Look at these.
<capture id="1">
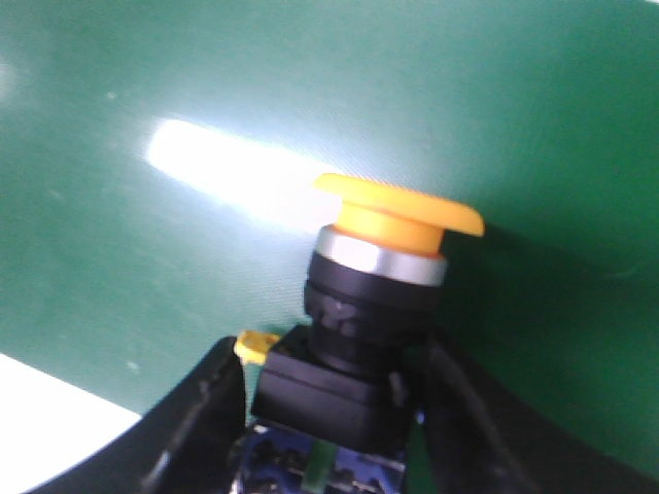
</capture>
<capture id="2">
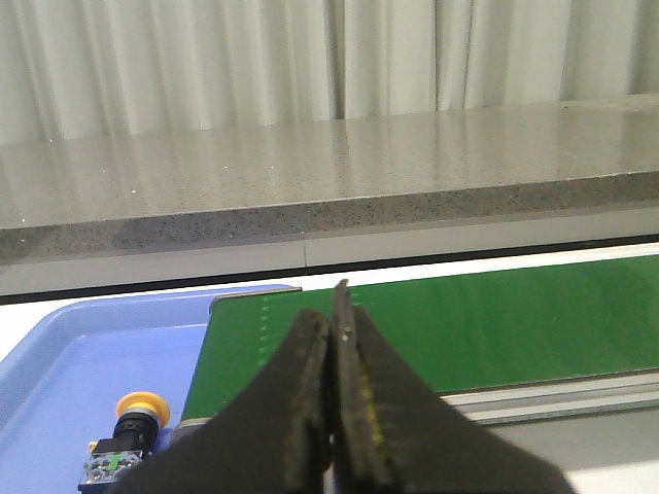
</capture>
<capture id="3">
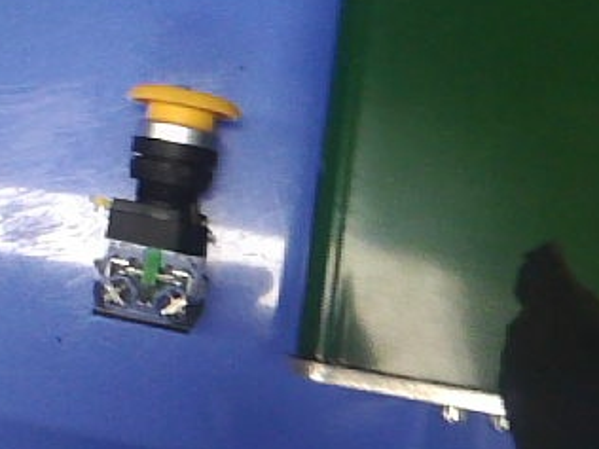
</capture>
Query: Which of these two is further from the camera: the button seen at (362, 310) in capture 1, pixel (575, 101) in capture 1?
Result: Pixel (575, 101) in capture 1
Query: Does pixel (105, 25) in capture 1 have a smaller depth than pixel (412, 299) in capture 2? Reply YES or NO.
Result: YES
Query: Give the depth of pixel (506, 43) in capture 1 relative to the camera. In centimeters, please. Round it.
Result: 13 centimetres
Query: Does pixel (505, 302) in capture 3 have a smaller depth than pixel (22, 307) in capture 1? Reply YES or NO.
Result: NO
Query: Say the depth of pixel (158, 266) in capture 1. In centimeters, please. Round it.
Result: 15 centimetres
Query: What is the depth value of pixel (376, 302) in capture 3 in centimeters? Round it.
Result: 26 centimetres
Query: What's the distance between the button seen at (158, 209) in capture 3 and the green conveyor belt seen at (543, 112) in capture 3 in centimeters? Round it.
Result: 12 centimetres
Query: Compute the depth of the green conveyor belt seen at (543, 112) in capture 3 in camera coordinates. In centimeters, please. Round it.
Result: 27 centimetres
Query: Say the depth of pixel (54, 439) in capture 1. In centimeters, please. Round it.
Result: 16 centimetres
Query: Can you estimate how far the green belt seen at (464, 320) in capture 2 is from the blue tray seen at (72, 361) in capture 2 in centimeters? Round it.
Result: 37 centimetres
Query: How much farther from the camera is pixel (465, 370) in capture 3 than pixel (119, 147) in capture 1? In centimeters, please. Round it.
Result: 11 centimetres
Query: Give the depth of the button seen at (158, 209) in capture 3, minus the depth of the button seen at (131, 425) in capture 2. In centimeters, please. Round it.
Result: -6 centimetres
